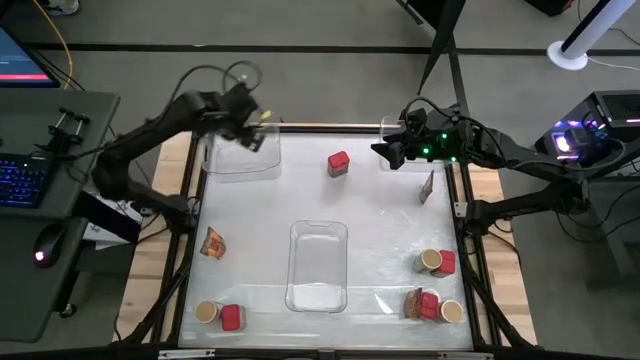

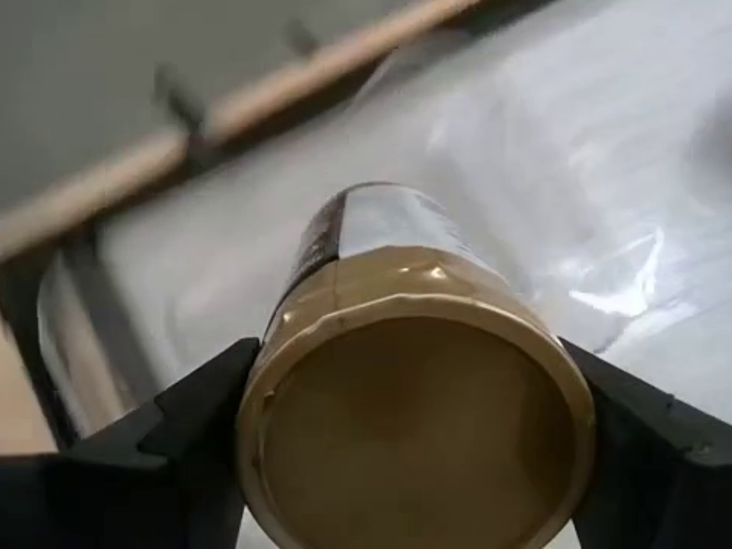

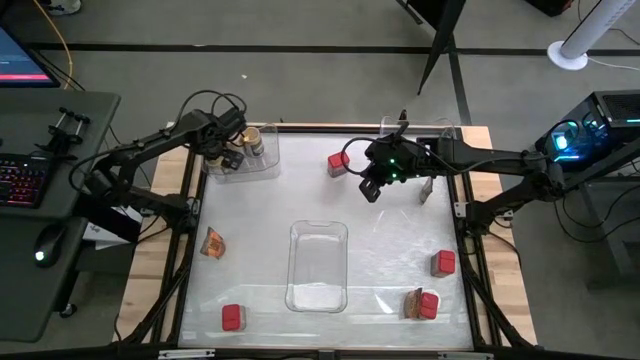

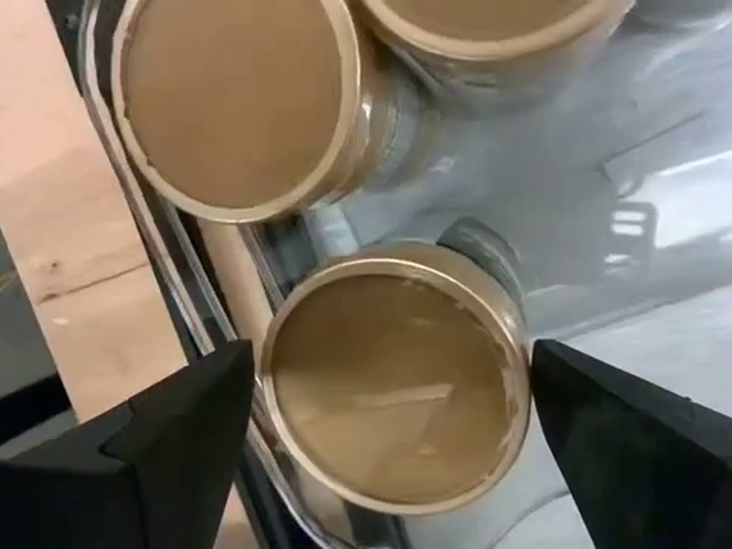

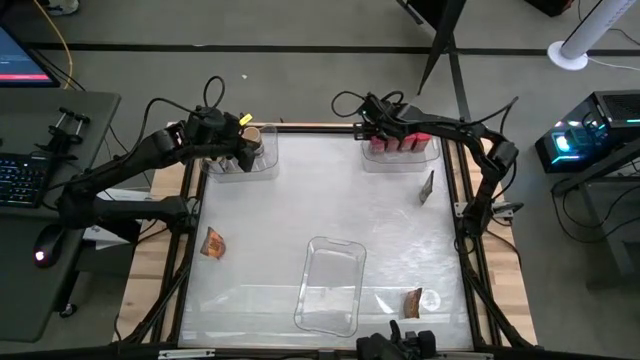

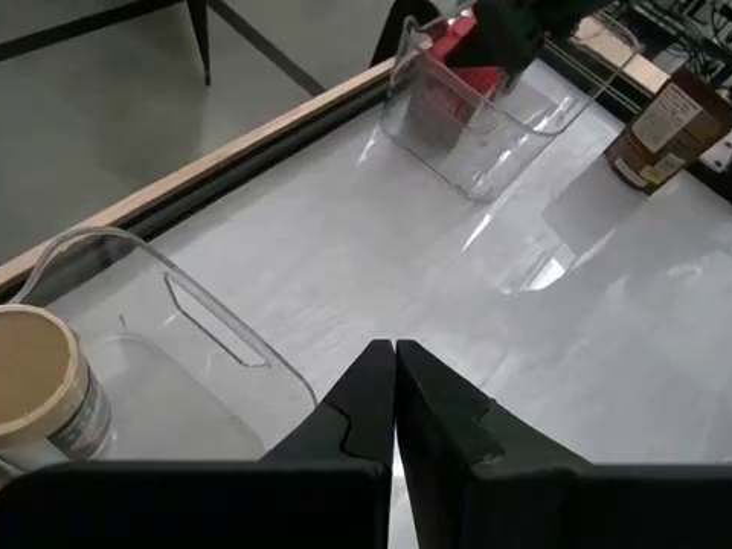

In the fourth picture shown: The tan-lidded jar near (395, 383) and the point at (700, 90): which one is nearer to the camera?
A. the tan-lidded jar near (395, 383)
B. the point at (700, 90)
A.
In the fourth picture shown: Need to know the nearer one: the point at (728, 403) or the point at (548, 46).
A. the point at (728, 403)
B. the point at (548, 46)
B.
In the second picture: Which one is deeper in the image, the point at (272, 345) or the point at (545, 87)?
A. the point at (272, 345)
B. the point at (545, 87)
B.
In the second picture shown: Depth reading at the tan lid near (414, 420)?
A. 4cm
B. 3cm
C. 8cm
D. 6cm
C.
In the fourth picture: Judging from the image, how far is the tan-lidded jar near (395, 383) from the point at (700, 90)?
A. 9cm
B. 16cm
B.
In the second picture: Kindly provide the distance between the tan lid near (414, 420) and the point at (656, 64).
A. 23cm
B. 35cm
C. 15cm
B.
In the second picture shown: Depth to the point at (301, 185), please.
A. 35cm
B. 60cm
A.
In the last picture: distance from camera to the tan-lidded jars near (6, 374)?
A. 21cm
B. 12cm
A.
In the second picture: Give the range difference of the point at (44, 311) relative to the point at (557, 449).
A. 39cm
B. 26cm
B.
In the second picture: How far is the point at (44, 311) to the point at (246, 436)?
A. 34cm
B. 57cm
A.
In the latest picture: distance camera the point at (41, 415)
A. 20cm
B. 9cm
A.
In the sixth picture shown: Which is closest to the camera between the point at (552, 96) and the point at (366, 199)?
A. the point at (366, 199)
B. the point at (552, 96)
A.
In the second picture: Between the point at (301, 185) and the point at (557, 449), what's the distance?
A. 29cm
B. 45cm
A.
